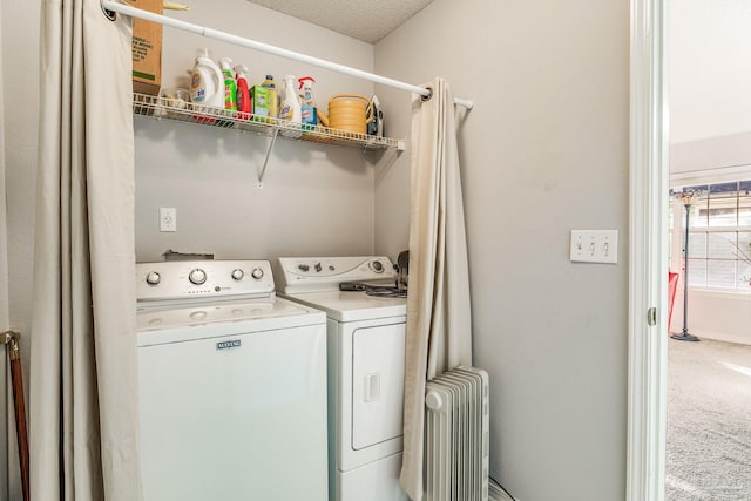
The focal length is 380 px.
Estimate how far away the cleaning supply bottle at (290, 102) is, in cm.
191.5
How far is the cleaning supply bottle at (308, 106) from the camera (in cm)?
206.1
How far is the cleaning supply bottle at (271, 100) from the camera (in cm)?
189.1
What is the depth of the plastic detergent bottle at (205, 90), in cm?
167.5
